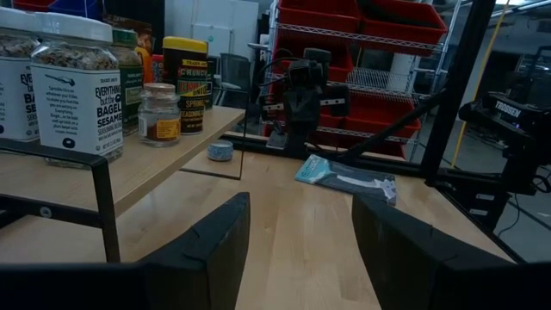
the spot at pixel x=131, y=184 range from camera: 197 millimeters
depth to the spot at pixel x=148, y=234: 374 millimeters
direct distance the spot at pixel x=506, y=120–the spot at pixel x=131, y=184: 932 millimeters
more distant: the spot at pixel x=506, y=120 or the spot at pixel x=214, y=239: The spot at pixel x=506, y=120
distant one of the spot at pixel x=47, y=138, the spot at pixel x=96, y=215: The spot at pixel x=47, y=138
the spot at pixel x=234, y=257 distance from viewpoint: 79 millimeters
